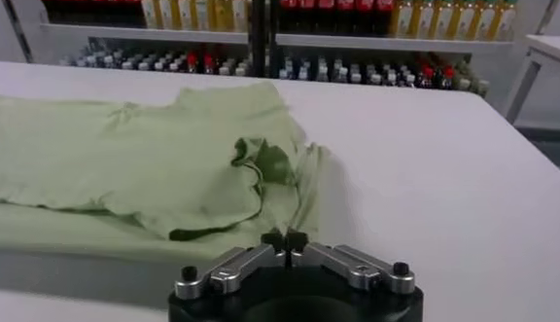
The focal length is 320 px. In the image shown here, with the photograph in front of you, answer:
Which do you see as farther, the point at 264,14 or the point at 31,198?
the point at 264,14

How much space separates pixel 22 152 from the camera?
1.274ft

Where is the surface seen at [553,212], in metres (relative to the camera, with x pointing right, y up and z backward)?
(0.285, -0.054, -0.334)

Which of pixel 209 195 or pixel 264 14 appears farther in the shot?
pixel 264 14

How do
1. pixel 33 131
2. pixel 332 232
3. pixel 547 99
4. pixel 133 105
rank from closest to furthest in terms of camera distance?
pixel 332 232, pixel 33 131, pixel 133 105, pixel 547 99

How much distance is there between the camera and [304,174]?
13.62 inches

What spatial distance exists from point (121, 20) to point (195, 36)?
1.075 ft

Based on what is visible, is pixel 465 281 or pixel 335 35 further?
pixel 335 35

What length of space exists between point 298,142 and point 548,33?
6.371 ft

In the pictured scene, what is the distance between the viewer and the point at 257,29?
3.826 ft

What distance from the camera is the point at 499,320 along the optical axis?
0.767 feet

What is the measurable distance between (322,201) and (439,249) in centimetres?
11.7

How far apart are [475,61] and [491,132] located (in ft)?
4.403

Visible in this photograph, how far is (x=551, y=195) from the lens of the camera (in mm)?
358

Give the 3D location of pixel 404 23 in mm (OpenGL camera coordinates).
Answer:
(467, 511, -1213)

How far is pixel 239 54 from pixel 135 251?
1.385m

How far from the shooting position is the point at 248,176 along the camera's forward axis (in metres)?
0.306

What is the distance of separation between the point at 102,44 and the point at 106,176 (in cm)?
154.9

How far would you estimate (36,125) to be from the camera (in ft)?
1.442

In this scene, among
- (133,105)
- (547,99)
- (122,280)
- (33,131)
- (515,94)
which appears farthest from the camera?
(547,99)

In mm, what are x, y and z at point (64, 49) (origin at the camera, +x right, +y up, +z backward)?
(-1006, 521, -1493)

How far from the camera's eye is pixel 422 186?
36.5cm

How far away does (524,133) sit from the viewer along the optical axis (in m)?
2.106
